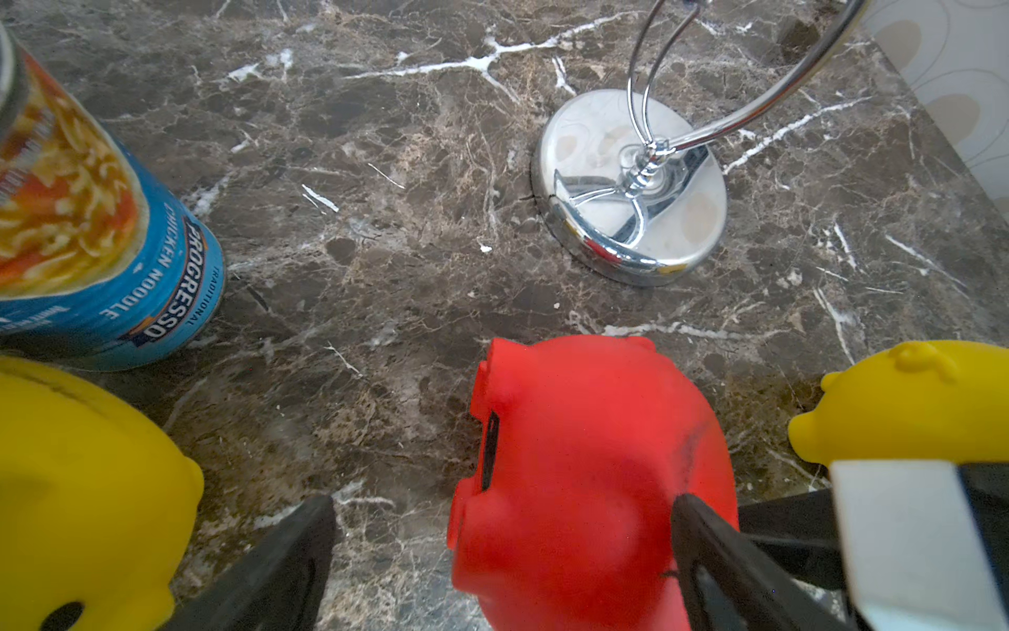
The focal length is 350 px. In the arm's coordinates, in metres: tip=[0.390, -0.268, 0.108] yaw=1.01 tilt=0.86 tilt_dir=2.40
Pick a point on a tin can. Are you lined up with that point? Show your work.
Tin can: at (110, 259)
Going straight down, the gripper lands at: (462, 489)
Error right in the image ~ -0.133 m
Error up in the image ~ 0.075 m
Image right, in the arm's axes = (cos(yaw), sin(yaw)) = (cos(1.01), sin(1.01)) = (0.532, 0.847)
Image up, in the arm's axes = (-sin(yaw), cos(yaw)) = (-0.847, 0.532)
Move = error right * image right + error up * image up = -0.133 * (0.532, 0.847) + 0.075 * (-0.847, 0.532) = (-0.134, -0.073) m
New position = tip + move = (0.390, -0.268) + (-0.134, -0.073) = (0.256, -0.341) m
Length of the move = sqrt((-0.134)**2 + (-0.073)**2) = 0.153 m
Lined up (within 0.02 m)? 0.153 >= 0.02, so no
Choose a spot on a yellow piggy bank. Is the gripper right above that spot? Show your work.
Yellow piggy bank: at (881, 401)
Going straight down, the gripper lands at: (462, 489)
Error right in the image ~ 0.212 m
Error up in the image ~ 0.040 m
Image right, in the arm's axes = (cos(yaw), sin(yaw)) = (cos(1.01), sin(1.01)) = (0.532, 0.847)
Image up, in the arm's axes = (-sin(yaw), cos(yaw)) = (-0.847, 0.532)
Move = error right * image right + error up * image up = 0.212 * (0.532, 0.847) + 0.040 * (-0.847, 0.532) = (0.079, 0.201) m
New position = tip + move = (0.390, -0.268) + (0.079, 0.201) = (0.469, -0.067) m
Length of the move = sqrt(0.079**2 + 0.201**2) = 0.216 m
Lined up (within 0.02 m)? 0.216 >= 0.02, so no
